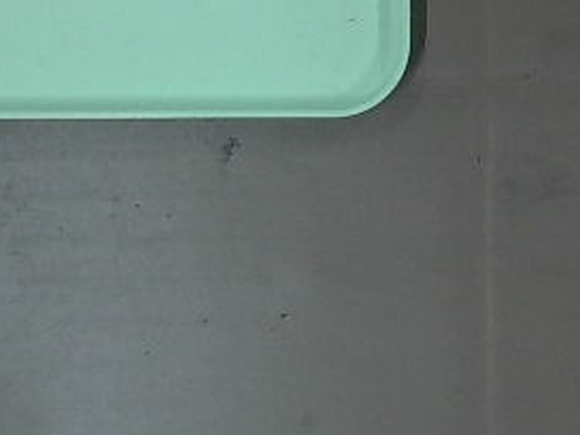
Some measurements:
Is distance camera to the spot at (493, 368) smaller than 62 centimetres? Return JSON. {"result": true}
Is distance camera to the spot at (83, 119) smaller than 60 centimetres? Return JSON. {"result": true}
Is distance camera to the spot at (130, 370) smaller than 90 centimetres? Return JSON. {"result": true}
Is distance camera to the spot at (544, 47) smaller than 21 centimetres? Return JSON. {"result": false}
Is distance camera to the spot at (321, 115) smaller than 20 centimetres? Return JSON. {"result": false}
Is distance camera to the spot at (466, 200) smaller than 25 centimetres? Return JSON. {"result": false}
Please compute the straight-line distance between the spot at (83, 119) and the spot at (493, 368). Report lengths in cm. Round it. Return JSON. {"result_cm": 22}
